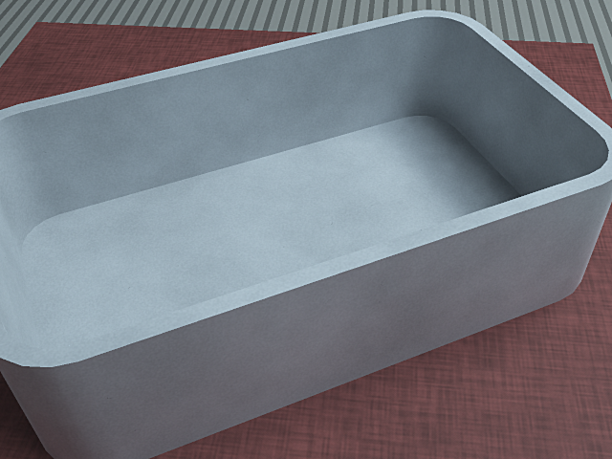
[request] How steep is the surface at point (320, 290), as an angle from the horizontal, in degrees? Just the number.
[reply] 90
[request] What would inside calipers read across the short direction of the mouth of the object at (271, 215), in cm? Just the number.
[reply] 11
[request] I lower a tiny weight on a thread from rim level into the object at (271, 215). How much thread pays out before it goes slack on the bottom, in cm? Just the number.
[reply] 5
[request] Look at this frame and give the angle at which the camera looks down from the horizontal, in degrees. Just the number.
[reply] 45
